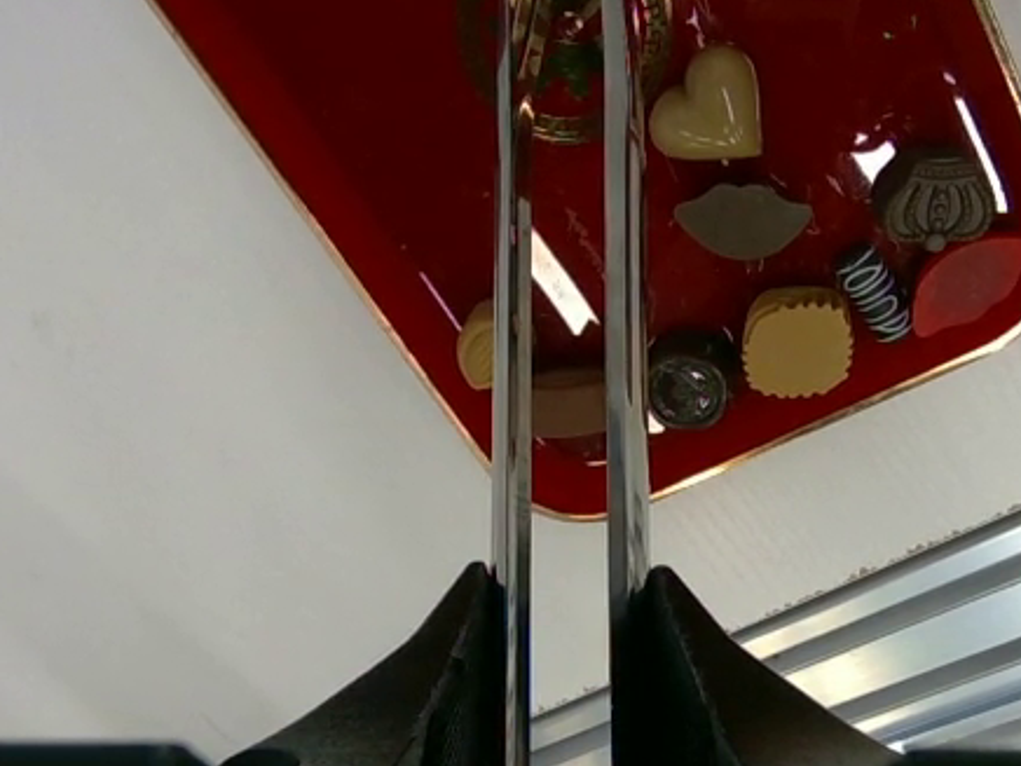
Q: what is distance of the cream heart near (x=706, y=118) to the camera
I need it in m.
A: 0.22m
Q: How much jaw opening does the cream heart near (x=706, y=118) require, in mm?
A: 24mm
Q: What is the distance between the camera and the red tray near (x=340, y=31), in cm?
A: 24cm
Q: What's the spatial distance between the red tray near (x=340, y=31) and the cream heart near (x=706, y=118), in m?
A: 0.10m
